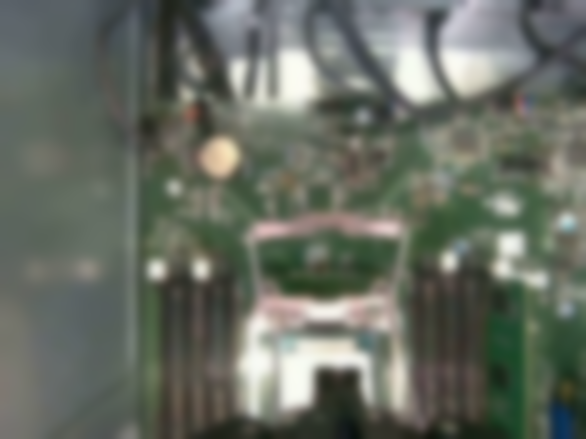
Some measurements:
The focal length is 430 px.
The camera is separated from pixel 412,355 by 210 mm.
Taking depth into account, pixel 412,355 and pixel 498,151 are 111 mm apart.
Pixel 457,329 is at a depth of 208 mm.
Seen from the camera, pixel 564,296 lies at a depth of 209 mm.
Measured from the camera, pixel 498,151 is 213 mm away.
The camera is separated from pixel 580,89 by 224 mm.
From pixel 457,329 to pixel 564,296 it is 58 mm.
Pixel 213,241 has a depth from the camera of 217 mm.
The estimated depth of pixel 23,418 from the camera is 131 mm.
